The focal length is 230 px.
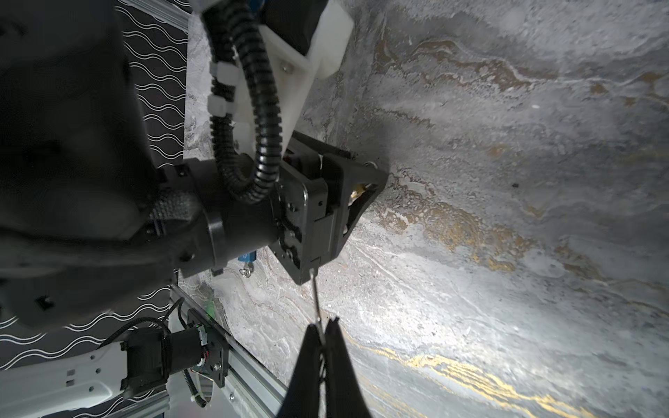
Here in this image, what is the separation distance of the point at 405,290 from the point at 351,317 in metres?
0.064

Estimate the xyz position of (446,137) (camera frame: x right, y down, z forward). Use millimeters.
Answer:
(88, -43, 165)

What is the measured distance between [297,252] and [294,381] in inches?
2.89

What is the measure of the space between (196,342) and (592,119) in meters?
0.556

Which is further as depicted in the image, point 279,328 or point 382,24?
point 279,328

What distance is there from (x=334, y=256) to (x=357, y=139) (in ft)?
0.374

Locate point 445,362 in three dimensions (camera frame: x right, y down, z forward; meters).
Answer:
(0.084, 0.102, 0.161)

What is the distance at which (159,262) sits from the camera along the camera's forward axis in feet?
0.335

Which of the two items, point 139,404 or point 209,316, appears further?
point 139,404

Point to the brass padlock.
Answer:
(355, 192)

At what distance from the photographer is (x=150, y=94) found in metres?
0.656

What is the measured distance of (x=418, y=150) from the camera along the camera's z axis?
0.588 feet

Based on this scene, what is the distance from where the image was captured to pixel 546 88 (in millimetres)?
130

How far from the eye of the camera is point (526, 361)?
0.431 feet

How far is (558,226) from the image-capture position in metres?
0.124

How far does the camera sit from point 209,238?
114 mm

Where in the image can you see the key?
[316, 297]

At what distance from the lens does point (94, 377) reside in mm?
303

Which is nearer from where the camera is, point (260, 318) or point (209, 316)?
point (260, 318)
